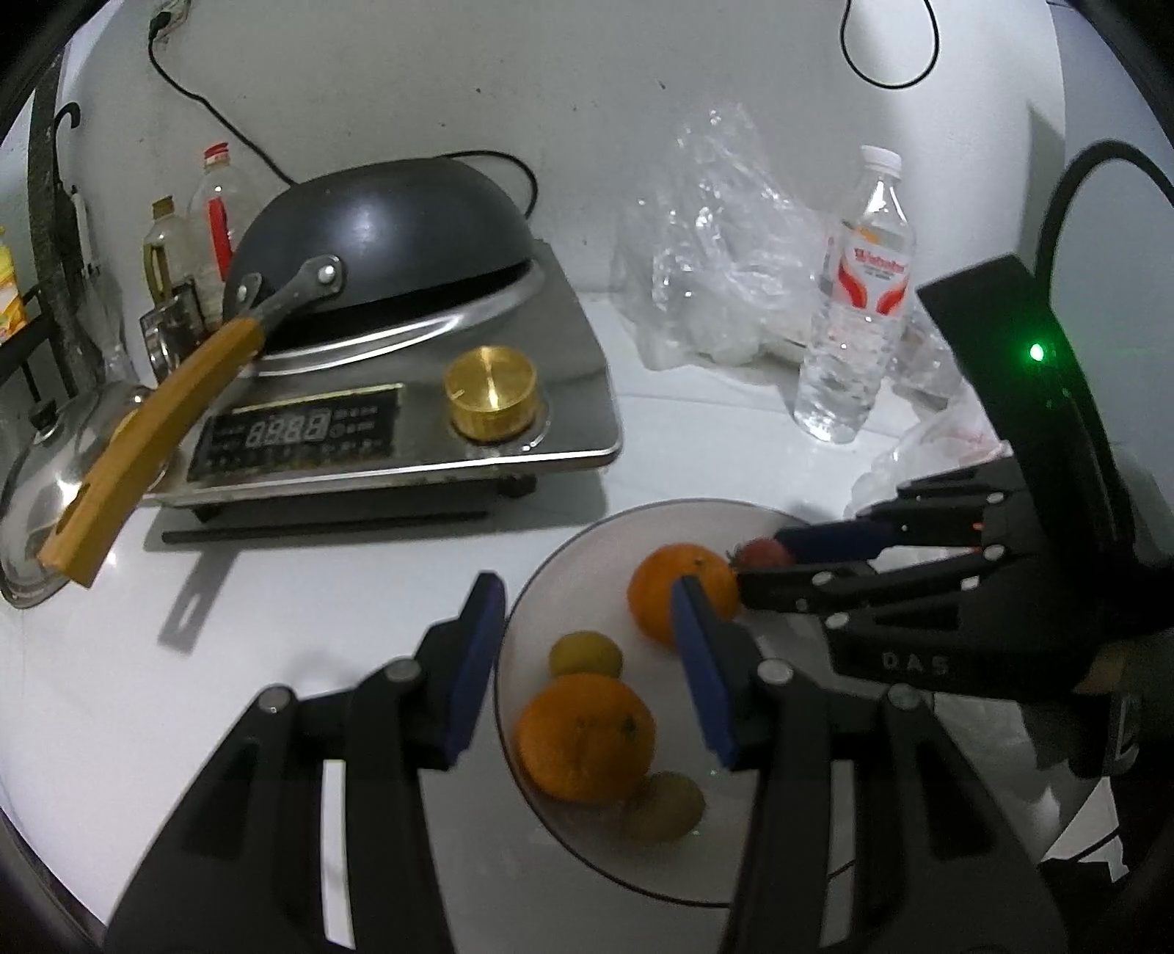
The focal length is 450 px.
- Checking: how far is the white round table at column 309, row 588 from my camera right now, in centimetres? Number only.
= 20.3
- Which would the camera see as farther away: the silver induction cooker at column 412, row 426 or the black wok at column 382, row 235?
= black wok
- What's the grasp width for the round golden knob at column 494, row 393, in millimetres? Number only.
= 38
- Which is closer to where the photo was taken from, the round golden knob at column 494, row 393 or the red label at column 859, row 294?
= round golden knob
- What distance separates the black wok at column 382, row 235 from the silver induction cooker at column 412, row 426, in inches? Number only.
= 6.4
